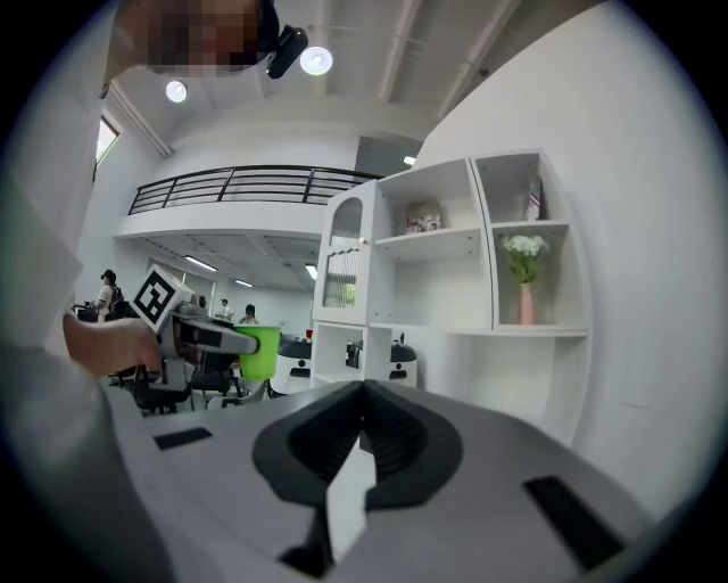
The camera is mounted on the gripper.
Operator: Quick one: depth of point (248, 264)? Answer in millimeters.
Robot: 3785
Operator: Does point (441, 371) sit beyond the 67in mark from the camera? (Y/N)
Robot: N
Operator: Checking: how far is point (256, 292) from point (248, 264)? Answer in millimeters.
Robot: 2406
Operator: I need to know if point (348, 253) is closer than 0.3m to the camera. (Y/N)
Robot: N
